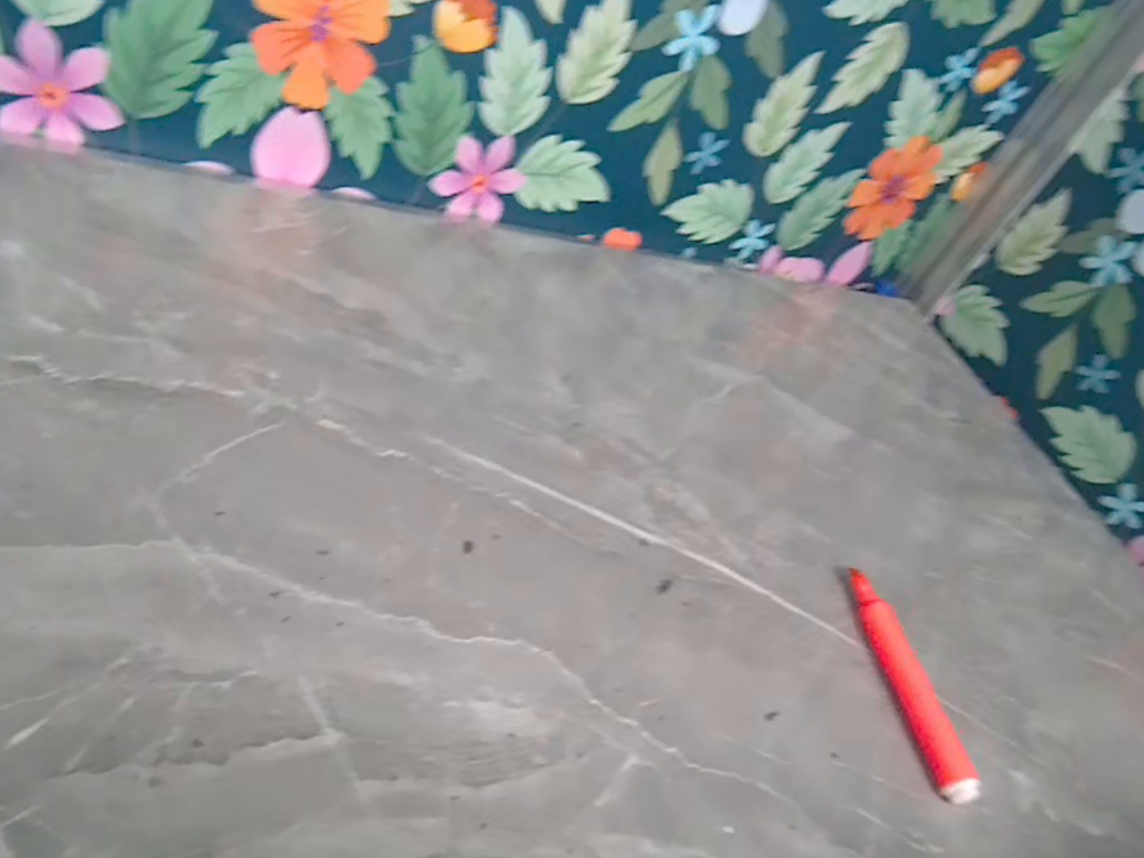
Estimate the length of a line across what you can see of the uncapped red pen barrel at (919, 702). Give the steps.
True span ≈ 11.8 cm
Endpoints: (857, 569), (965, 802)
Span in the image = √((965 - 857)² + (802 - 569)²) = 257 px
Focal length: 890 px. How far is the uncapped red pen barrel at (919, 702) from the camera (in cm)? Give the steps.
Depth = focal length × true span / span in the image = 890 × 11.8 / 257 = 40.9 cm
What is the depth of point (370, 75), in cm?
49.8
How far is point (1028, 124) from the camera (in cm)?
73.6
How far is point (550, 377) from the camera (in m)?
0.48
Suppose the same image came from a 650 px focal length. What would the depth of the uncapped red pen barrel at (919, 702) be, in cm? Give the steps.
Depth = focal length × true span / span in the image = 650 × 11.8 / 257 = 29.8 cm
